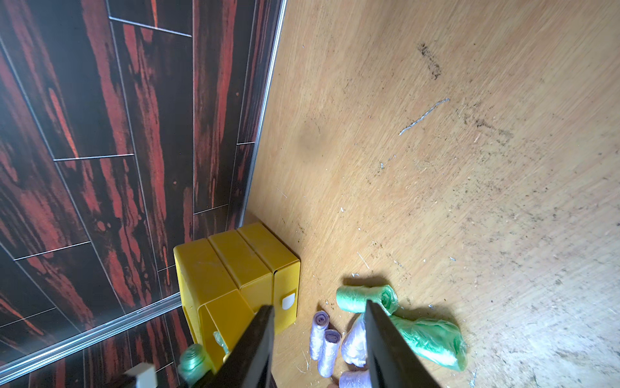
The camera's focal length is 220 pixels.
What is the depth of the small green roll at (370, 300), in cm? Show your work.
Real span ≈ 10.5 cm
Opposite edges: (336, 300), (397, 300)
Span in the image = 397 - 336 = 61 px
Depth = focal length × real span / span in the image = 220 × 10.5 / 61 = 37.9 cm
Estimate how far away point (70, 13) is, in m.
0.292
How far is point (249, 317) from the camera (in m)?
0.367
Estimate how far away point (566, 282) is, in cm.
19.0
